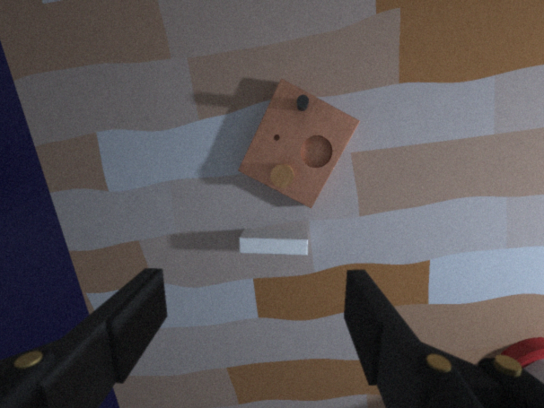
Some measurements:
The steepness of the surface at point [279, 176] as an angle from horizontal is 0 degrees.
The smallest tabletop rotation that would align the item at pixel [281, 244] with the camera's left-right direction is 0 degrees.
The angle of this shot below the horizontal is 78 degrees.
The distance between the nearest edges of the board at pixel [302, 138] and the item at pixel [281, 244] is 2.7 centimetres.
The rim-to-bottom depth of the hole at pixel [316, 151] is 1.1 centimetres.
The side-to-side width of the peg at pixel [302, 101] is 1.0 centimetres.
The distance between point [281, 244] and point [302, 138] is 10.1 centimetres.
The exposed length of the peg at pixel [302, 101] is 2.4 centimetres.
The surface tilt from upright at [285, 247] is 90 degrees.
